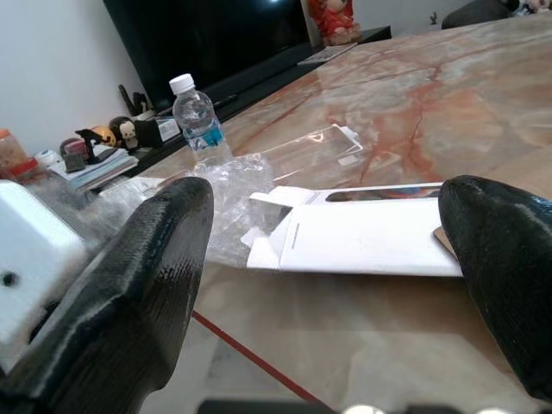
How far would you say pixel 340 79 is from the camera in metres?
0.72

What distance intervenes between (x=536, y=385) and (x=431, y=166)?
0.30 meters

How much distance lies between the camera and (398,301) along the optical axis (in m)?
0.23

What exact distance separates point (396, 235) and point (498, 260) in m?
0.16

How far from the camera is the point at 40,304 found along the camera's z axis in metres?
0.12

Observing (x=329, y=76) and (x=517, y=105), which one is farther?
(x=329, y=76)

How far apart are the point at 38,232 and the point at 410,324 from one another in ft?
0.65

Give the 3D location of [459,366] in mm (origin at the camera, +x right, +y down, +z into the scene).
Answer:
(98, 87, 181)

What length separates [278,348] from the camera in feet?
0.74

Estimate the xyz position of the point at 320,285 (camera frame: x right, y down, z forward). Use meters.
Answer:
(0.035, 0.063, 0.258)

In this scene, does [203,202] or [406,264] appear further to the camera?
[406,264]

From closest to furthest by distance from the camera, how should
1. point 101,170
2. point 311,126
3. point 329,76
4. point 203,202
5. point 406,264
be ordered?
point 203,202
point 406,264
point 311,126
point 329,76
point 101,170

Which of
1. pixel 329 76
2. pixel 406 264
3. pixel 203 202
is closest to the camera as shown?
pixel 203 202

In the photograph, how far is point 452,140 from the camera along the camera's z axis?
373 mm

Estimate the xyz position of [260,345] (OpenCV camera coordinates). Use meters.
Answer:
(-0.009, 0.096, 0.231)

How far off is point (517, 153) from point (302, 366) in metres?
0.28

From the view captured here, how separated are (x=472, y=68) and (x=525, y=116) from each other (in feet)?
0.70

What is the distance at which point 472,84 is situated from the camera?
1.598 ft

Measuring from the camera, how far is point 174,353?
74mm

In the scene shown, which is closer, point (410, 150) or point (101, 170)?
point (410, 150)

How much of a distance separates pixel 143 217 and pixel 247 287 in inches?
8.74

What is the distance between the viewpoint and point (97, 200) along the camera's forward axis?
0.575 ft

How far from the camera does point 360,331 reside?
0.22 metres
